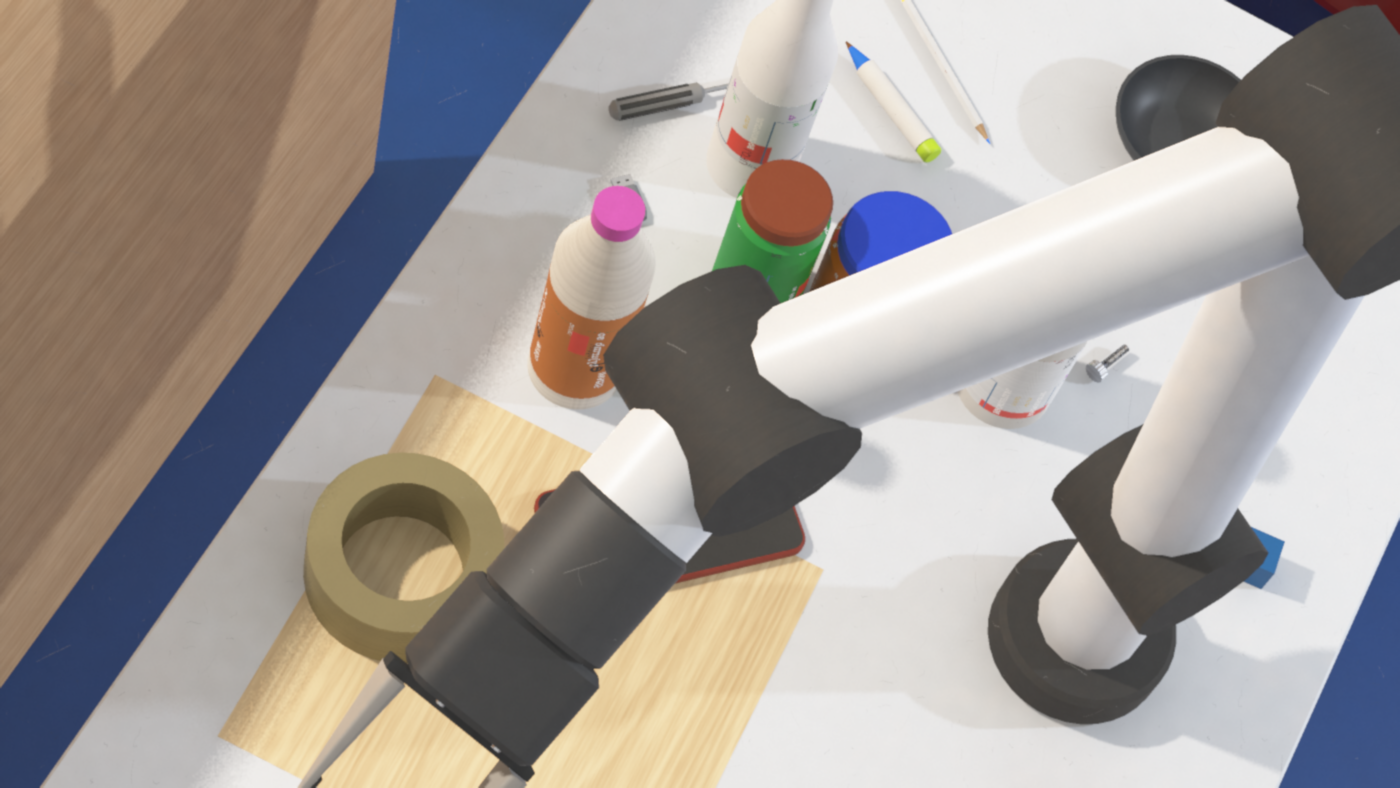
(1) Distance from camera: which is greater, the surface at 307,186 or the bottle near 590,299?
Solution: surface at 307,186
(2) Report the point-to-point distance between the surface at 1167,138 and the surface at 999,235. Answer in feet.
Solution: 2.4
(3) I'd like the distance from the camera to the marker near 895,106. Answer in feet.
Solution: 6.4
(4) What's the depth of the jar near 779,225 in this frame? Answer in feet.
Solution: 5.8
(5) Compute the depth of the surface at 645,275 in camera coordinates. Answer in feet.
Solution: 5.6
